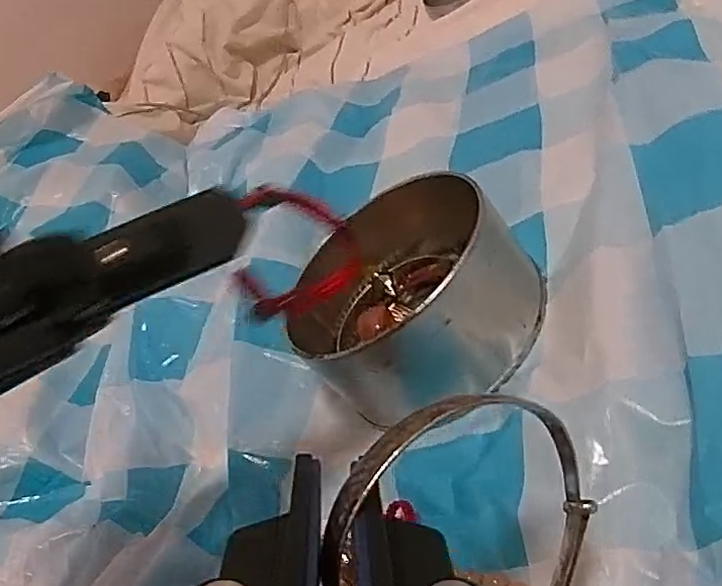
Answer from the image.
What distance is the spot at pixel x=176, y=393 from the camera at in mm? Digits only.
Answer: 316
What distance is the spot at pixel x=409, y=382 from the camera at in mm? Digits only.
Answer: 205
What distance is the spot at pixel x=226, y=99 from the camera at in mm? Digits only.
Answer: 725
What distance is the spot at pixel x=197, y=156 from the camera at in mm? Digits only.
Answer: 453
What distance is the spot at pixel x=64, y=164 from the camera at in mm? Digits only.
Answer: 514
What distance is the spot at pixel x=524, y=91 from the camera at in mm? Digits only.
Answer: 350
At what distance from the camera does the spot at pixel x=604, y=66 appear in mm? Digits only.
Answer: 304
